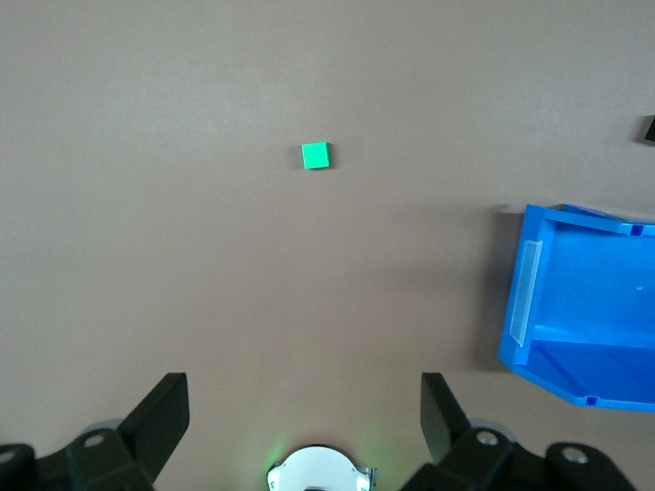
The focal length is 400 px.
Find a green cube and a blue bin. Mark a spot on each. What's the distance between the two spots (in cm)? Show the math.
Green cube: at (314, 152), depth: about 55.8 cm
Blue bin: at (578, 332), depth: about 62.7 cm
Difference in the image plane: about 49.7 cm
Depth difference = 62.7 - 55.8 = 6.9 cm
Distance = sqrt(difference in the image plane^2 + depth difference^2) = sqrt(49.7^2 + 6.9^2) = 50.2 cm
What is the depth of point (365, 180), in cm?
59.6
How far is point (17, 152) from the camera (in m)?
0.621
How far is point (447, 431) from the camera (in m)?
0.116
